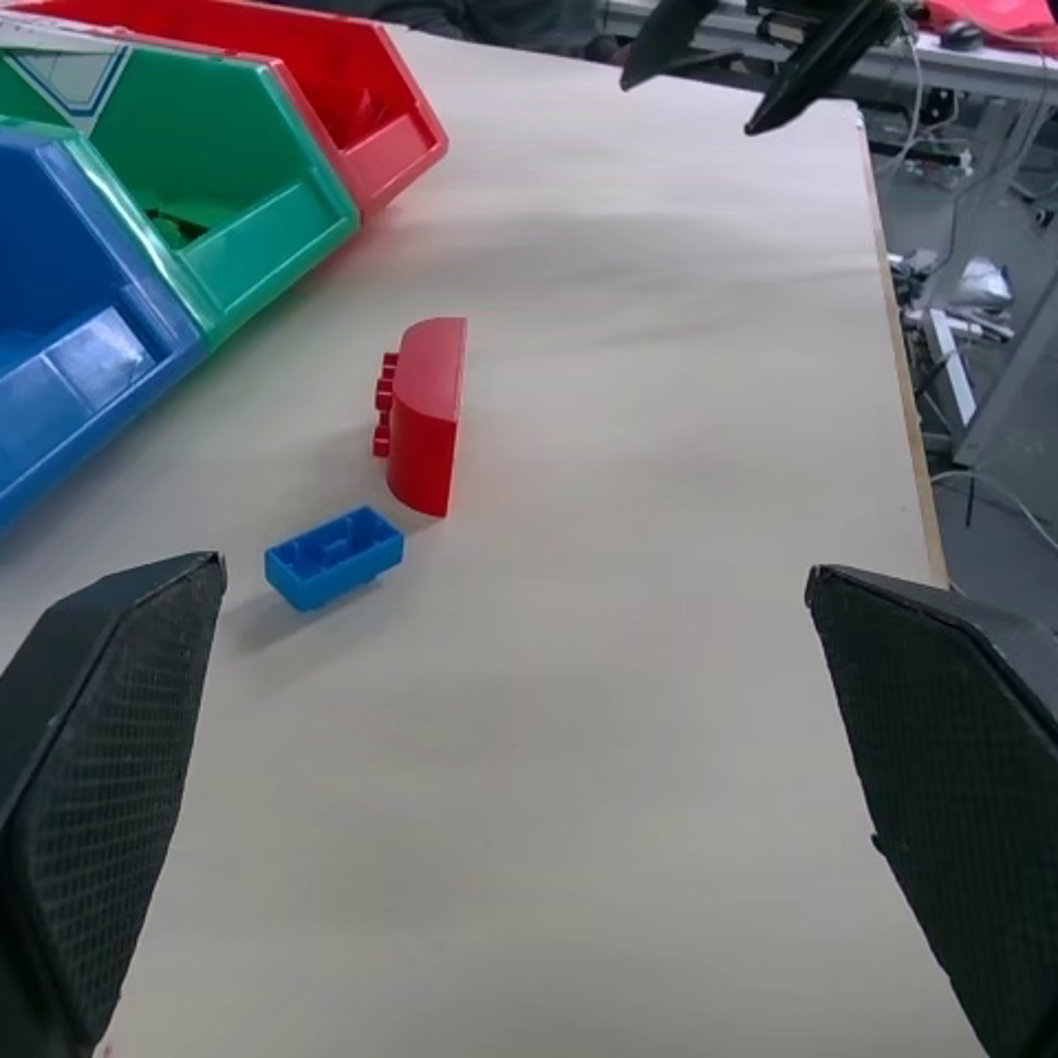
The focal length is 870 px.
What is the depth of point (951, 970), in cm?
7.3
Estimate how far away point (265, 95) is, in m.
0.314
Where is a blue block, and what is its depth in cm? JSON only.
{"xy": [314, 567], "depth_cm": 21.2}
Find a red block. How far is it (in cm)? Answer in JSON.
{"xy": [422, 375], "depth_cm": 23.9}
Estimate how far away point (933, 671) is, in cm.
7.7
